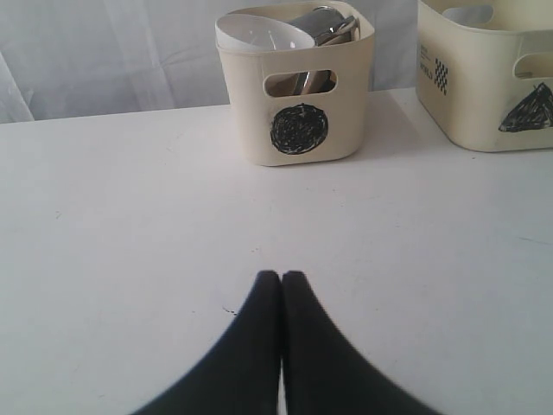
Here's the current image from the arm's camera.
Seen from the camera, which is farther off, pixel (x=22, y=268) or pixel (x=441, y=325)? pixel (x=22, y=268)
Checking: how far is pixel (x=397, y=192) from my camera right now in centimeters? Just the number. 50.0
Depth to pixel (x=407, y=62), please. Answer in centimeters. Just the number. 81.5
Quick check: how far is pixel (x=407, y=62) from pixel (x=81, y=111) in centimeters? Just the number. 65.8
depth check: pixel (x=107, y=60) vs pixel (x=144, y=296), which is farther pixel (x=107, y=60)
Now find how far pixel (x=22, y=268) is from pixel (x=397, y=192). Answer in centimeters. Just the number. 41.2
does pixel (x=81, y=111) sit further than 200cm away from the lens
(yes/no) No
